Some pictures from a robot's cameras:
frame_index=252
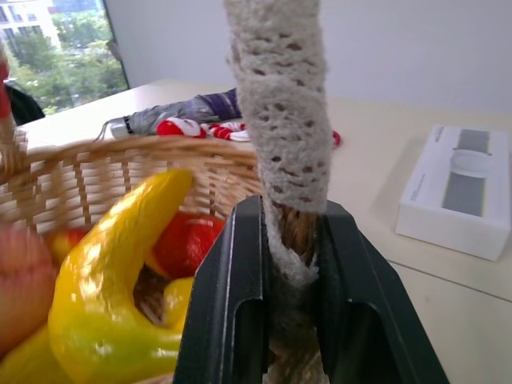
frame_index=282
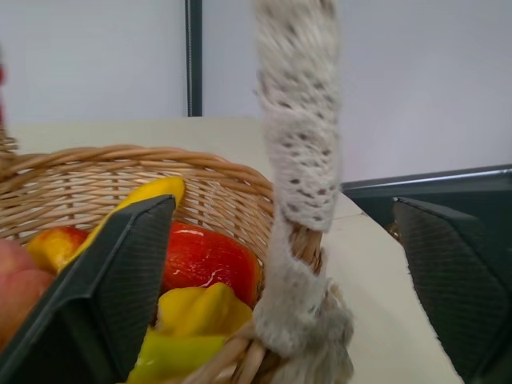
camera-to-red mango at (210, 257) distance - 0.201 meters
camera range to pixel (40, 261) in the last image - 0.191 meters
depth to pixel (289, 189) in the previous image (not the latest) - 0.062 meters
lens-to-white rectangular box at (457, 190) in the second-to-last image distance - 0.261 meters
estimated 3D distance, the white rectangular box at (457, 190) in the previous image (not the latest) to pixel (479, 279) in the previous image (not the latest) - 0.077 meters
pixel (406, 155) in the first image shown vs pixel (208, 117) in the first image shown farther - Pixel (208, 117) in the first image shown
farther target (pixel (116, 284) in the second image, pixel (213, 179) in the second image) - Pixel (213, 179) in the second image
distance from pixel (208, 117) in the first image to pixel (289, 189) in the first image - 0.476 meters
